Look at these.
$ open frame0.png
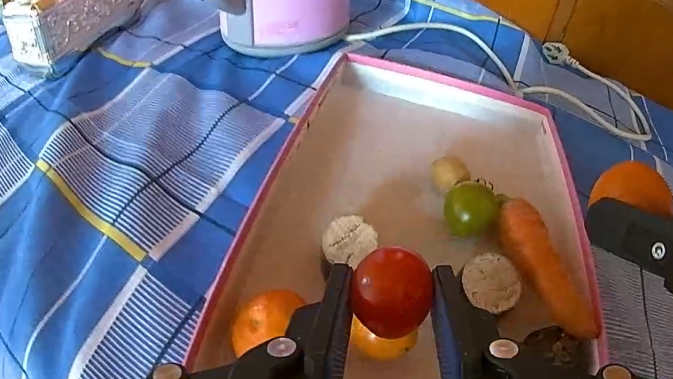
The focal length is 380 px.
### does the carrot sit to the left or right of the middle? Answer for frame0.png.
Right.

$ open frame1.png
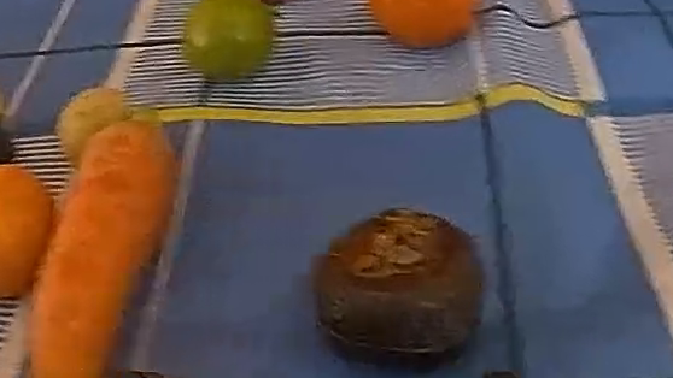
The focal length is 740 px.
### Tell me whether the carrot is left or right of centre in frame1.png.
Left.

